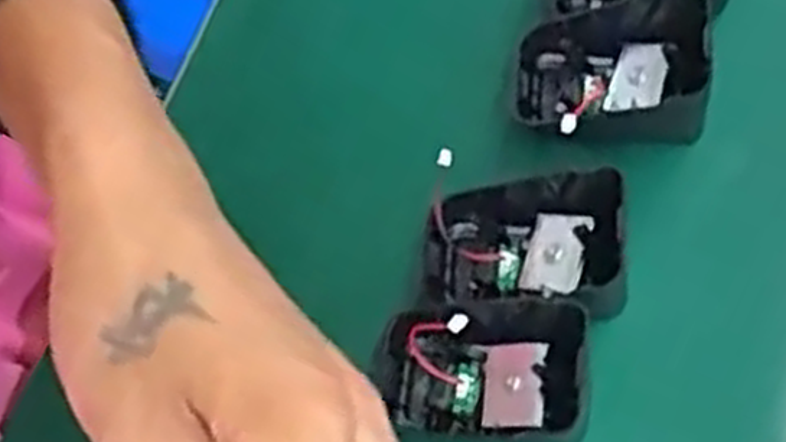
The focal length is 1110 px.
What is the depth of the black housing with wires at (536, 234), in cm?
36.4
